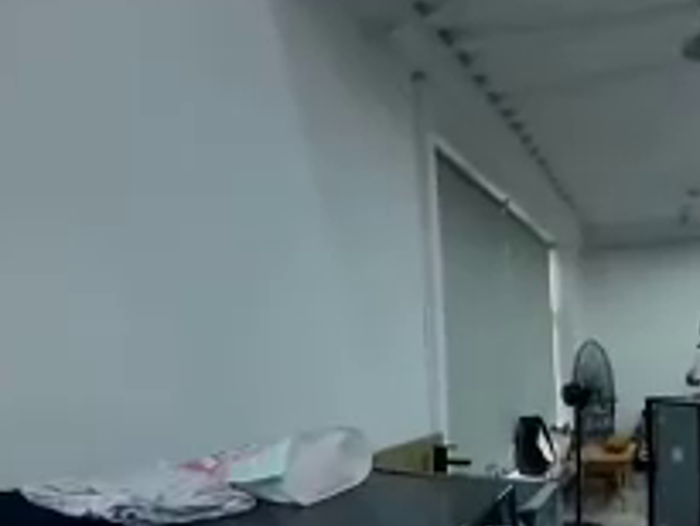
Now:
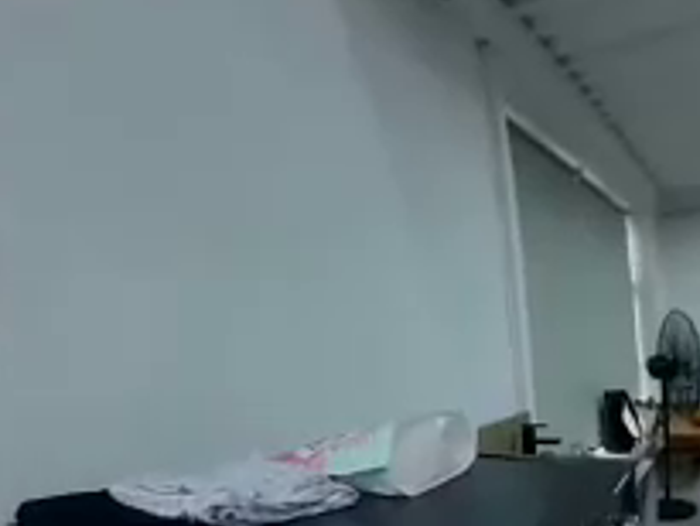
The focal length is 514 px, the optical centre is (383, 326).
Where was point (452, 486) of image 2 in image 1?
[345, 497]
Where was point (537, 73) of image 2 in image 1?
[470, 108]
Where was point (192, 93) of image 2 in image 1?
[127, 109]
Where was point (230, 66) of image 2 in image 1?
[166, 84]
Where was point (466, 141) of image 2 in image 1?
[395, 171]
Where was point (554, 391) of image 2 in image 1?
[469, 414]
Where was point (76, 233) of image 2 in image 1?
[3, 239]
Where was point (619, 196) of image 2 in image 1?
[544, 230]
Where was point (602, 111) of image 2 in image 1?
[531, 147]
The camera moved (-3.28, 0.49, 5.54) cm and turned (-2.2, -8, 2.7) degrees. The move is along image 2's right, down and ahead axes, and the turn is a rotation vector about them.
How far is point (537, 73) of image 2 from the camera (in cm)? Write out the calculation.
Same point in image 1: (470, 108)
Lens distortion: too large to triangulate
Depth by eye ~ 265.2 cm
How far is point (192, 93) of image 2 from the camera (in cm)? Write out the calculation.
Same point in image 1: (127, 109)
Lens distortion: too large to triangulate
Depth by eye ~ 102.1 cm
